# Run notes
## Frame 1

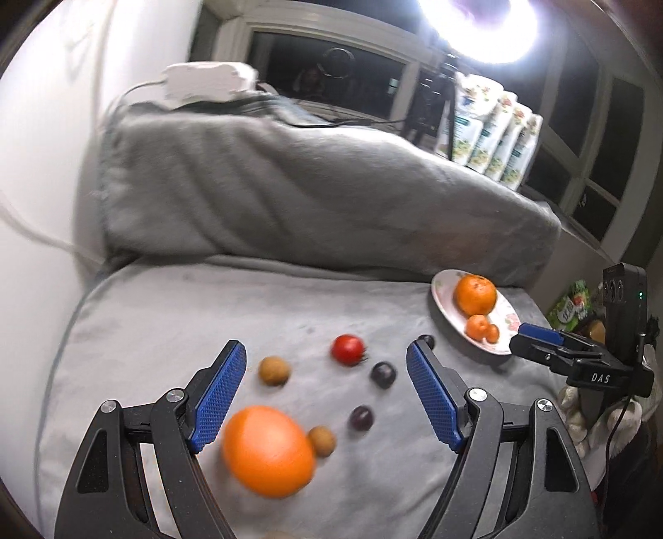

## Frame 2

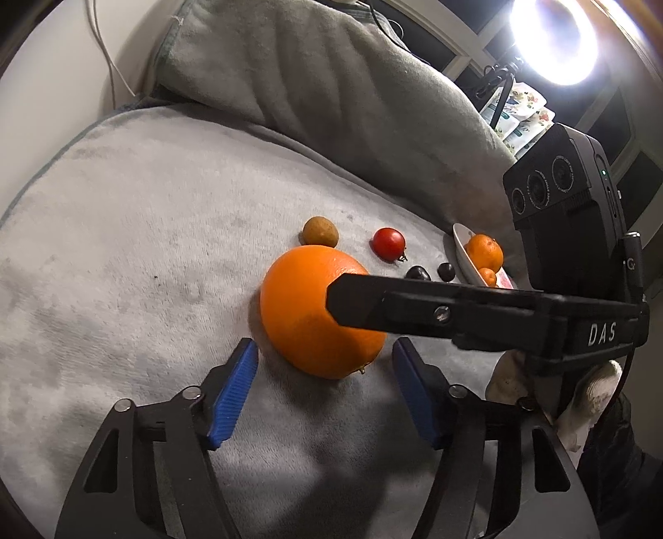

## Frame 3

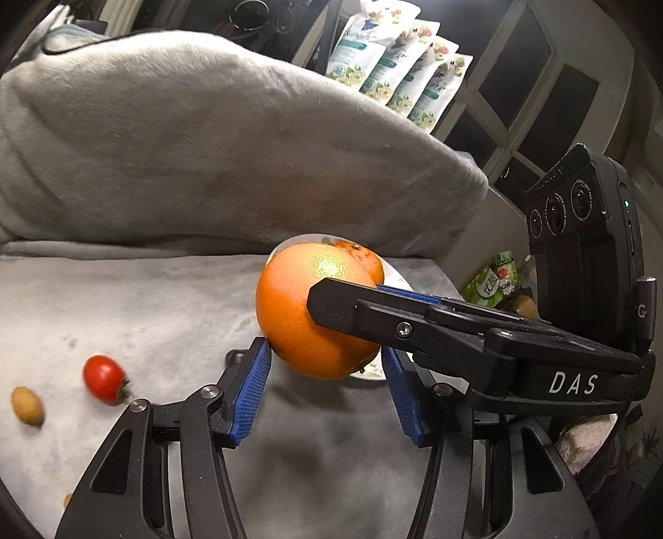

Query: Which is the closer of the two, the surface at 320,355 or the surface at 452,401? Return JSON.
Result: {"result": "surface at 452,401"}
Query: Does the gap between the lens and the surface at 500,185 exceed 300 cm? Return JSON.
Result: {"result": false}
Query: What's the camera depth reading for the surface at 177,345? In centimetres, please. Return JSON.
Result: {"result_cm": 16.6}
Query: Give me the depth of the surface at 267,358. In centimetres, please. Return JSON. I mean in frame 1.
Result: {"result_cm": 22.6}
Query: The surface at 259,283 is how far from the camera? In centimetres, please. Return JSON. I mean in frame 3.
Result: {"result_cm": 11.8}
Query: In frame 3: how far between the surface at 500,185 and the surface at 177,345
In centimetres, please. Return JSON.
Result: {"result_cm": 215.4}
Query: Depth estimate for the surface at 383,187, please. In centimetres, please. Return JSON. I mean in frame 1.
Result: {"result_cm": 28.3}
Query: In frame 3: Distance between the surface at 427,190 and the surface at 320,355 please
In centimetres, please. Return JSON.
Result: {"result_cm": 29.6}
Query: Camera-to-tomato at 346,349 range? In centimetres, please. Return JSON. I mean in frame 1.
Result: {"result_cm": 25.1}
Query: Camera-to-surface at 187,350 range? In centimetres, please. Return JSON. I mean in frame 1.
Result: {"result_cm": 22.4}
